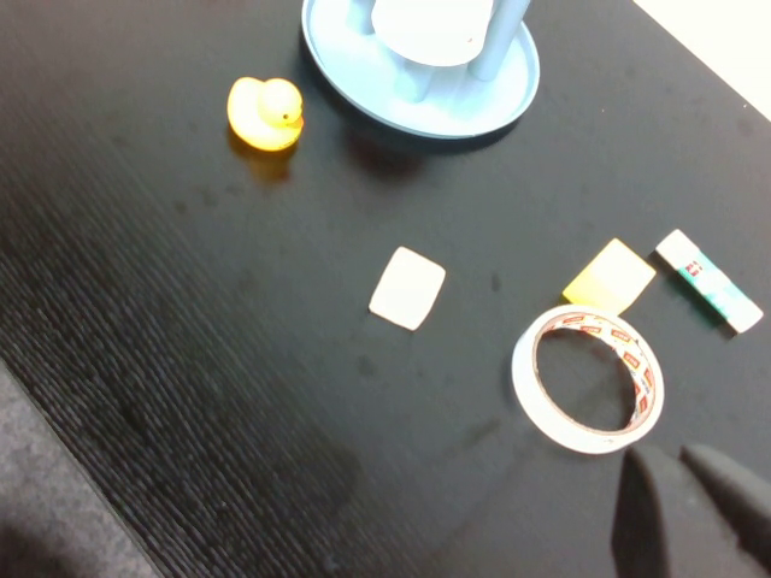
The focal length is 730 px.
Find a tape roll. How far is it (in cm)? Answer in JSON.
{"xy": [611, 330], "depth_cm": 49.8}
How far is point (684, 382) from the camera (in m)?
0.508
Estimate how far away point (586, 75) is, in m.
0.640
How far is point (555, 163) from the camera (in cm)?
57.9
